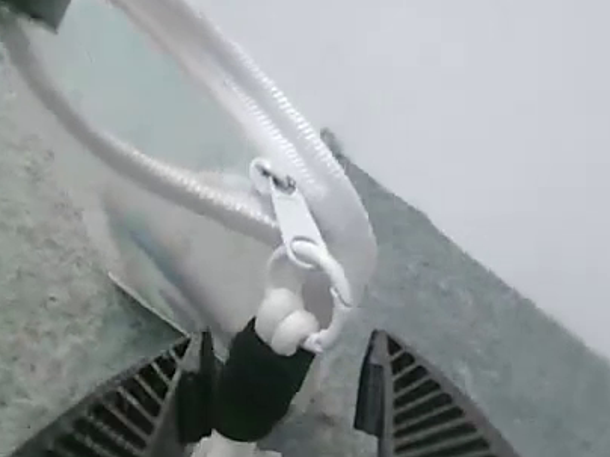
please estimate depth for point (x=527, y=356)
(A) 41.8 centimeters
(B) 19.9 centimeters
A
Estimate depth: point (x=499, y=83).
(A) 45.0 centimeters
(B) 30.2 centimeters
(C) 66.9 centimeters
A
Distance of point (x=420, y=39) from the lens?
(A) 92.7 centimeters
(B) 48.1 centimeters
B
What depth would a depth sensor at the camera report for point (x=417, y=175)?
(A) 49.8 centimeters
(B) 70.8 centimeters
A
What depth would a depth sensor at the camera report for point (x=488, y=248)?
(A) 139.0 centimeters
(B) 238.5 centimeters
(C) 47.2 centimeters
(D) 81.0 centimeters
C
Find the distance between point (x=488, y=248) and point (x=8, y=172).
(A) 7.2 centimeters
(B) 14.9 centimeters
(C) 31.0 centimeters
C
